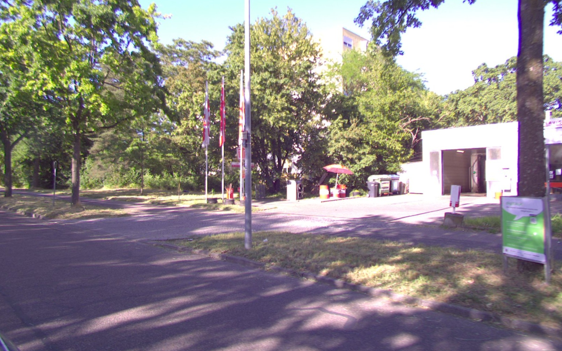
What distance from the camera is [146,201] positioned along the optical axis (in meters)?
27.5

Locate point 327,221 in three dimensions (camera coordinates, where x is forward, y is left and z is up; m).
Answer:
(12.55, -1.68, -1.62)

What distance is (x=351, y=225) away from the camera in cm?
1165

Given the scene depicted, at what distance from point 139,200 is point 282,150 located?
12.3 meters

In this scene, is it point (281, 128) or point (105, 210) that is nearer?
point (105, 210)

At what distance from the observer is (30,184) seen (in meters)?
53.0

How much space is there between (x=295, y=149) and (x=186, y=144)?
65.3 ft

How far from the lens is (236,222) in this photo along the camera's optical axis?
13248mm

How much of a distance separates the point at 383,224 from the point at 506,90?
111 feet

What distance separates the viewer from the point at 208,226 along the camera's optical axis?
12.6 metres

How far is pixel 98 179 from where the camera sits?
41996mm

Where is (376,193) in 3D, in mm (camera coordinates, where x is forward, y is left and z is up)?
(23061, -6310, -1154)

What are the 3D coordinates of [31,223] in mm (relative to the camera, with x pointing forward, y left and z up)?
(15488, 11052, -2063)

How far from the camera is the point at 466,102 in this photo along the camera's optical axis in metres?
41.0

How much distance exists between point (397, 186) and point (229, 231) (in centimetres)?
1681

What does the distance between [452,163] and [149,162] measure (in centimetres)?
2465

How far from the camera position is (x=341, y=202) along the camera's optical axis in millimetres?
21286

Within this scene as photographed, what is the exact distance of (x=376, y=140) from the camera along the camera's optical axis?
2672 centimetres

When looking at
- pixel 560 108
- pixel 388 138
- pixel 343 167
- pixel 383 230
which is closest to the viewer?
pixel 383 230

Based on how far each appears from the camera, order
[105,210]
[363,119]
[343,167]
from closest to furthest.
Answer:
[105,210] → [343,167] → [363,119]

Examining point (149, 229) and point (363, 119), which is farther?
point (363, 119)

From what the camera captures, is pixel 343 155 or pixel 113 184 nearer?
pixel 343 155

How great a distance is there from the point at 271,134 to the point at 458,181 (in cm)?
1607
